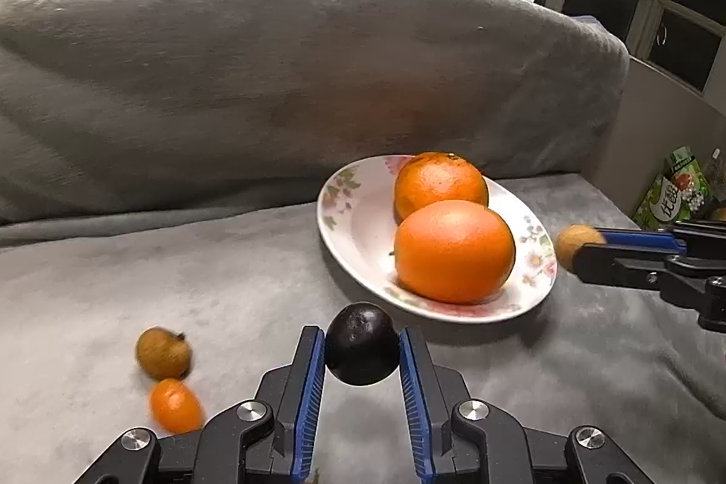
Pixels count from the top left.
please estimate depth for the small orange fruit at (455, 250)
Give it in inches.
Approx. 8.3 inches
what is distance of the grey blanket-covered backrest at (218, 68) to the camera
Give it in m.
Approx. 0.202 metres
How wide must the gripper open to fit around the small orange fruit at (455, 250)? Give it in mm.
Approx. 72 millimetres
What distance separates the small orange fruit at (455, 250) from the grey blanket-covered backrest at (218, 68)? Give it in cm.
Approx. 17.4 centimetres
